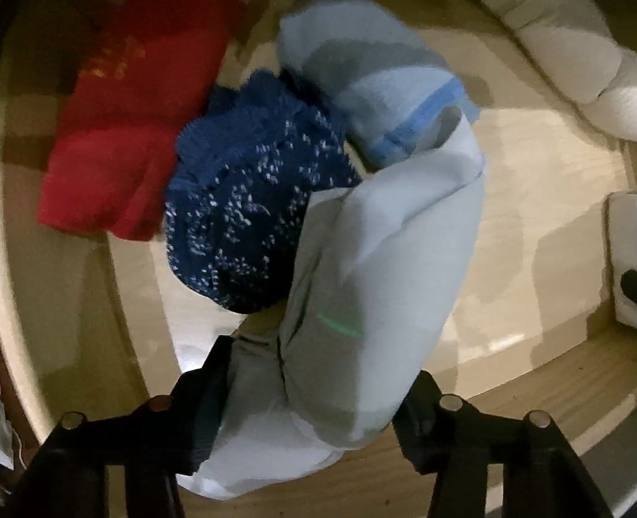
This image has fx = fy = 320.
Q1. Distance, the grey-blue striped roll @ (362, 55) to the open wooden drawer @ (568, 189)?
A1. approx. 15.9 centimetres

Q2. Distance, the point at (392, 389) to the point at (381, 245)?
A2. approx. 3.8 centimetres

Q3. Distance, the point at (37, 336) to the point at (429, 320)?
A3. approx. 13.9 centimetres

